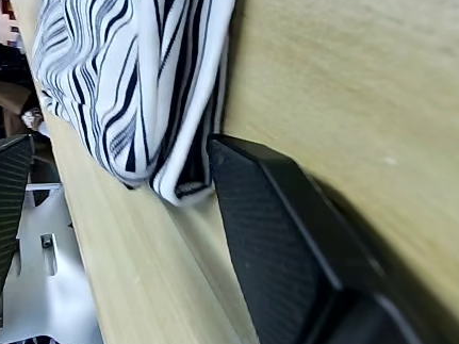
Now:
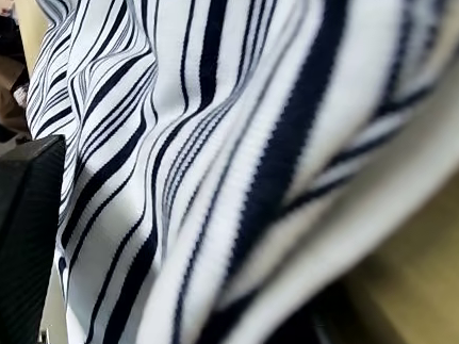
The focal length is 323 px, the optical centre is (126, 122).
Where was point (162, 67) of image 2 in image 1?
moved
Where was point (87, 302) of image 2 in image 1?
moved
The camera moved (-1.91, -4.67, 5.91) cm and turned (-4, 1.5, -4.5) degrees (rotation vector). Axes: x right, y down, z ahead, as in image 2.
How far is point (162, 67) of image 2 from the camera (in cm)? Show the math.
Same point in image 1: it moved, so can't triangulate
Depth ≈ 8.4 cm
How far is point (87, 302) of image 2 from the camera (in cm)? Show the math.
Same point in image 1: it moved, so can't triangulate
Depth ≈ 8.7 cm
